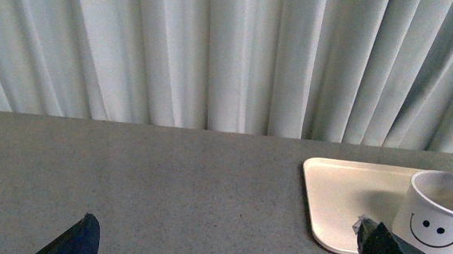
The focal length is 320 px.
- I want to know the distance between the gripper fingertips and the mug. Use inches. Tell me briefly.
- The mug lies roughly 14.6 inches from the fingertips.
